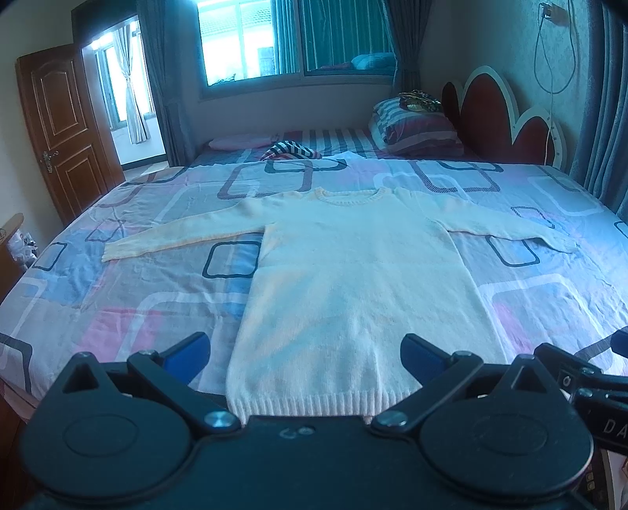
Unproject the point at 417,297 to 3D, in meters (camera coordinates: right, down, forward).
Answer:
(0.170, 0.049, 0.429)

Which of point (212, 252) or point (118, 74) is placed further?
point (118, 74)

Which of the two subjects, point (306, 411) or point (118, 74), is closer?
point (306, 411)

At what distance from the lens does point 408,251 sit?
0.52 metres

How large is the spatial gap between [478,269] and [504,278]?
0.185 feet

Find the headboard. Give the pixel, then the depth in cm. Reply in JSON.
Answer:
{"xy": [502, 121], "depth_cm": 124.5}

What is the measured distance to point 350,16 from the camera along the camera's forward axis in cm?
210.9

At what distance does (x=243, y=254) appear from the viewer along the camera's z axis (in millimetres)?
549

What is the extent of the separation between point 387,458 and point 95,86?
3.40m

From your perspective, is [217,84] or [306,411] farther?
[217,84]

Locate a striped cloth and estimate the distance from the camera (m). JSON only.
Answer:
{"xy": [290, 150], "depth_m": 1.346}

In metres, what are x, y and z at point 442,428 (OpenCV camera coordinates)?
(0.031, 0.037, 0.054)

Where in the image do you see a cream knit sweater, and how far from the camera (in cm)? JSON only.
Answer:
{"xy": [353, 282], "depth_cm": 46.3}

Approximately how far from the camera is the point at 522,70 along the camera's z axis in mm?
989

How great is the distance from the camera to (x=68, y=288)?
1.586 ft

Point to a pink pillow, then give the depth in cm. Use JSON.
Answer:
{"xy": [239, 142], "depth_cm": 202.6}

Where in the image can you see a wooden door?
(66, 130)

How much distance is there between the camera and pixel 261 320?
1.357 feet

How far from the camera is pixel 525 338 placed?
345mm

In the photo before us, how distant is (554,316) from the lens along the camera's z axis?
36.2 cm

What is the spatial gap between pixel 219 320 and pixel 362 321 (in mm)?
211

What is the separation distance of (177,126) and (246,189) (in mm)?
1847
